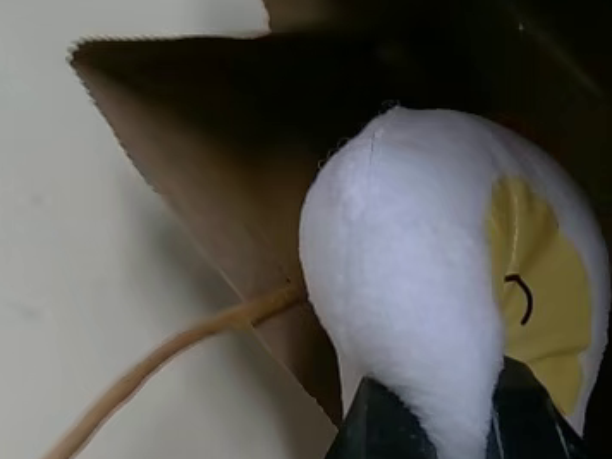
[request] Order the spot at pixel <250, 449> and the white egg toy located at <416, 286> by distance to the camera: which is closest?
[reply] the white egg toy located at <416, 286>
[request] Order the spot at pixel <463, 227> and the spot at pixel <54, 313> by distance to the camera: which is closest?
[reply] the spot at pixel <463, 227>
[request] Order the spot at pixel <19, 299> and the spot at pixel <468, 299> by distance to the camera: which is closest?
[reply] the spot at pixel <468, 299>
